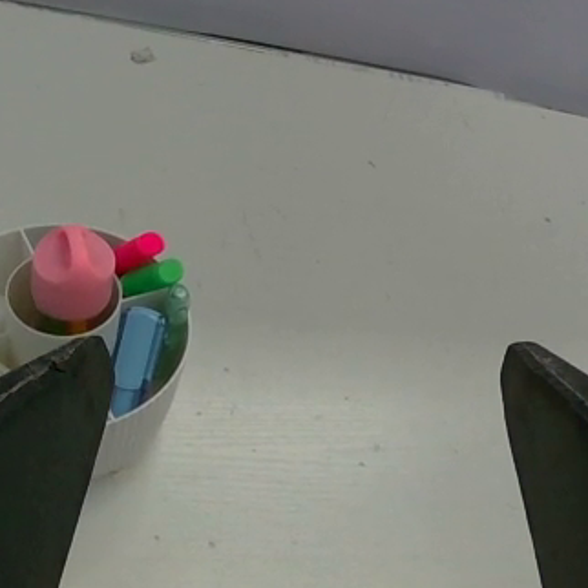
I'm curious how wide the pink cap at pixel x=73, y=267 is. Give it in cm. roughly 4.1 cm
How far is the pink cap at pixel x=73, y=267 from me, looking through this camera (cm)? Depth: 36.8 cm.
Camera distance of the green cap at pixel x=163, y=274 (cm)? Estimated at 43.7 cm.
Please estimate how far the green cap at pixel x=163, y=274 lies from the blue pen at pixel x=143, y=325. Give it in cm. About 3.3 cm, straight-line.
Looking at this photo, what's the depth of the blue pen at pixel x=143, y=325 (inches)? Close to 16.9 in.
